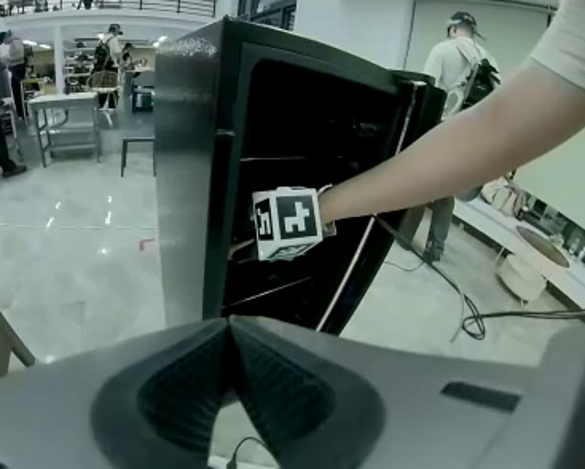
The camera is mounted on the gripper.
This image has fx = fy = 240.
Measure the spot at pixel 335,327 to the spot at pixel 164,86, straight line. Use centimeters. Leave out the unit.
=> 75.4
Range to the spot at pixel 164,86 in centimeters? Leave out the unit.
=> 32.2
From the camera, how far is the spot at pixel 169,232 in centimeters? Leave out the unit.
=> 46.0
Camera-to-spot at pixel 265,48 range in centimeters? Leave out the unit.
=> 19.6
